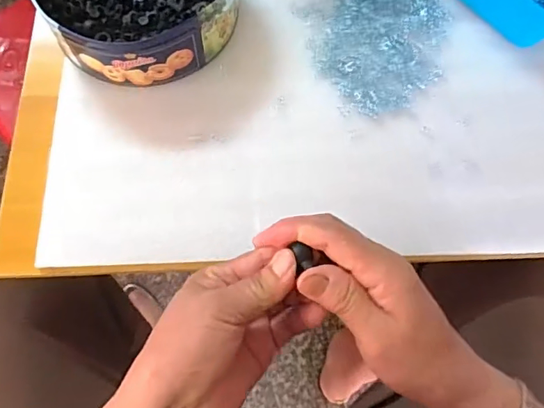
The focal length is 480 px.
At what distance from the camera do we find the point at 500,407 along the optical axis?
295mm

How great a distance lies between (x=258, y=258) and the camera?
30.8cm

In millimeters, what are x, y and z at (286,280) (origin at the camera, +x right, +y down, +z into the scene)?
(8, 42, 285)

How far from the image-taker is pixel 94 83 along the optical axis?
0.45m

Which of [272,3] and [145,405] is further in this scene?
[272,3]

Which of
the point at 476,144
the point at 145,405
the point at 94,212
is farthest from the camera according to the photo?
the point at 476,144

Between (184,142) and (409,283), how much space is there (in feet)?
0.81

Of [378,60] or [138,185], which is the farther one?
[378,60]

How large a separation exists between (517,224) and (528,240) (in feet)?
0.06

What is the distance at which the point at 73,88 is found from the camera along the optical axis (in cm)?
44.2

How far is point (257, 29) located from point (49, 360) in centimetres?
37.3

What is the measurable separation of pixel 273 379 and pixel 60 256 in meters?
0.57

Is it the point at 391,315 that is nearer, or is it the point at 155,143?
the point at 391,315

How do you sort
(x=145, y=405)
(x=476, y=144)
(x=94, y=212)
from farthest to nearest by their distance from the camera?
(x=476, y=144), (x=94, y=212), (x=145, y=405)

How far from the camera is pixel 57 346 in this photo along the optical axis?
18.25 inches

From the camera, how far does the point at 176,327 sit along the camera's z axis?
274 mm

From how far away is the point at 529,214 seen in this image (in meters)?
0.46

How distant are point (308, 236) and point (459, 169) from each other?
0.766 feet

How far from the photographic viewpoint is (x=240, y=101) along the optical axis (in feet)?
1.49

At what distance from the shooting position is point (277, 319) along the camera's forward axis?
324mm

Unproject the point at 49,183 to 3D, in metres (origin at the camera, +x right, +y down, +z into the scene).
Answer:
(-0.195, -0.020, 0.415)

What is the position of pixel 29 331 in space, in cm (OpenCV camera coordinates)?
(-22.4, 11.3, 45.9)

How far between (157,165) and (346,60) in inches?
8.43
